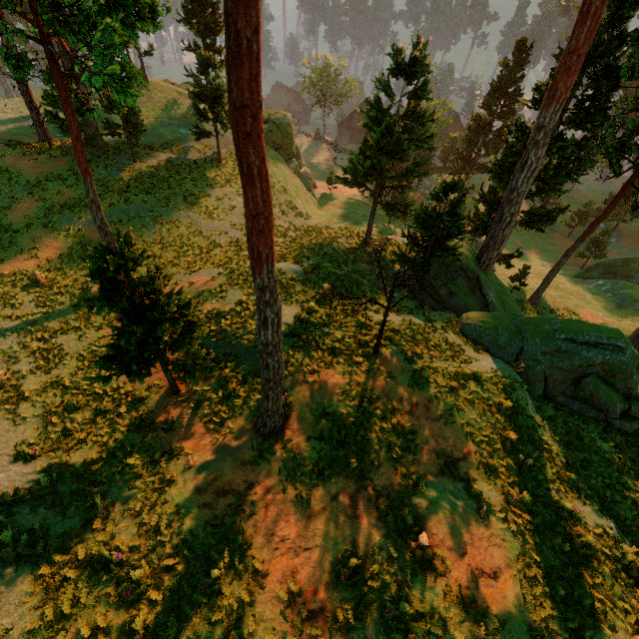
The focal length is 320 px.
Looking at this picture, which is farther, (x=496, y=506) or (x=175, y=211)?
(x=175, y=211)

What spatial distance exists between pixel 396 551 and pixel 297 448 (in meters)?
3.60

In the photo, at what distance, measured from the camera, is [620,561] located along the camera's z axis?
855 centimetres

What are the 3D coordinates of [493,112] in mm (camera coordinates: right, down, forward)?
(25988, -30902, 47656)

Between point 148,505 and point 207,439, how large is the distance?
2258 mm

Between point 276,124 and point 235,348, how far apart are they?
3603cm

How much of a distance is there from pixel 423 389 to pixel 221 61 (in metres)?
42.9

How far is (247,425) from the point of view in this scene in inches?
401

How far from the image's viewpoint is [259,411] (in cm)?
1055

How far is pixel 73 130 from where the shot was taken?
566 inches

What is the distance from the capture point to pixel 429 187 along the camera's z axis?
64.5 meters

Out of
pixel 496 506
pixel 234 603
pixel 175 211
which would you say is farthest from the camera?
pixel 175 211

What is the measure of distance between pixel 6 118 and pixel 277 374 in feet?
160

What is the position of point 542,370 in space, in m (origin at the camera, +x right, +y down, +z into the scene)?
(11.31, 2.61, 16.19)

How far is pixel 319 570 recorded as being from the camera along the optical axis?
7.48 meters

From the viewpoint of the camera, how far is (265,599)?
6930 millimetres

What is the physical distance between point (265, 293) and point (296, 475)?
5683 millimetres

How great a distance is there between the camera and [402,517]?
8.45m

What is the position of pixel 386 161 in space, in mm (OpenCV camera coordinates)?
(5633, -13226, 26703)

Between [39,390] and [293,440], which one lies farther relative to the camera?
[39,390]

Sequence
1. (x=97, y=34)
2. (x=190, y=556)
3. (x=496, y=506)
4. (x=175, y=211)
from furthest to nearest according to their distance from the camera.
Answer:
(x=175, y=211) > (x=496, y=506) > (x=190, y=556) > (x=97, y=34)

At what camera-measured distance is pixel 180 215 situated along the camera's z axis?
80.9 ft

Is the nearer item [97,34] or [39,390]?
[97,34]
